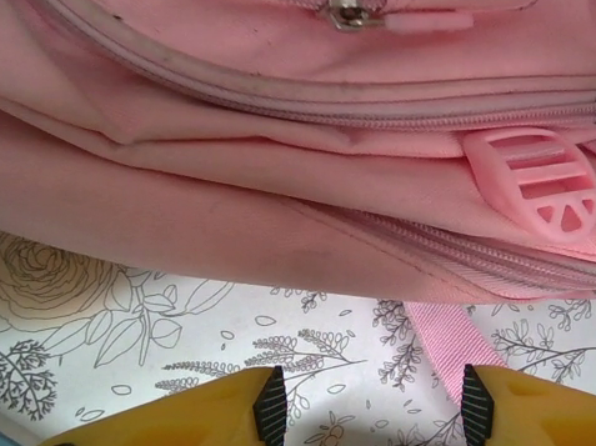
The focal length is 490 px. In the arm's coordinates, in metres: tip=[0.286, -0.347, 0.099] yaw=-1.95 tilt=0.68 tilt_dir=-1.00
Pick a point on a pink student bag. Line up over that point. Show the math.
Pink student bag: pixel (432, 105)
Spot straight below the gripper: (273, 329)
Error right in the picture ≈ 0.025 m
Error up in the picture ≈ 0.064 m
Picture right, in the arm's axes = (cos(yaw), sin(yaw)) = (cos(-1.95), sin(-1.95)) = (-0.370, -0.929)
Picture up, in the arm's axes = (-sin(yaw), cos(yaw)) = (0.929, -0.370)
Move = error right × picture right + error up × picture up = 0.025 × (-0.370, -0.929) + 0.064 × (0.929, -0.370) = (0.050, -0.047) m
Target = tip + move = (0.286, -0.347) + (0.050, -0.047) = (0.336, -0.394) m
Length of the move = √(0.050² + (-0.047)²) = 0.069 m
Already lined up (within 0.02 m)? 0.069 ≥ 0.02, so no
